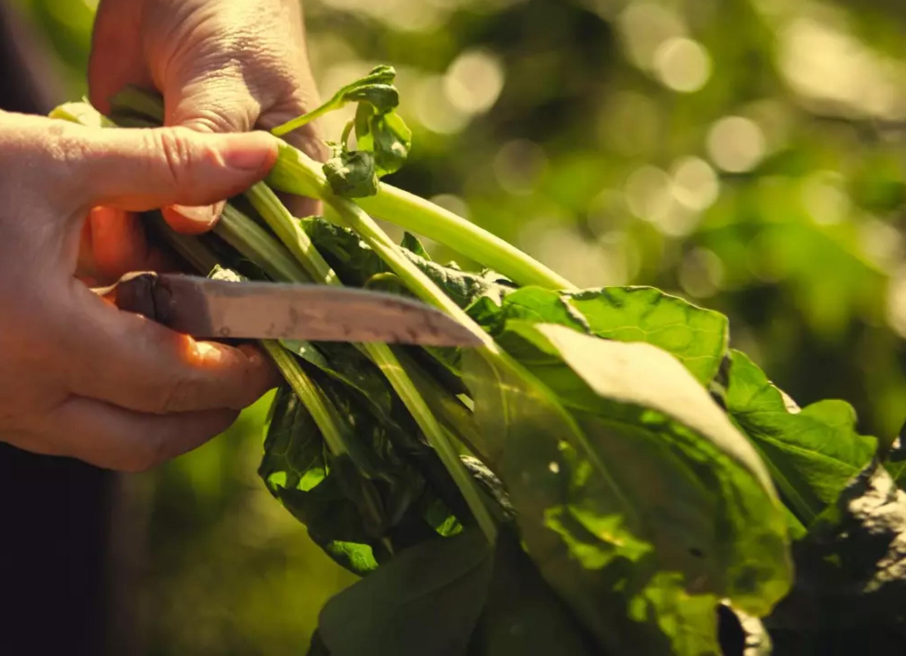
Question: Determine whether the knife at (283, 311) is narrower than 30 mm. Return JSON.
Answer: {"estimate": true}

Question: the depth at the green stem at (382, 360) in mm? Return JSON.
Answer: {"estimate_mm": 534}

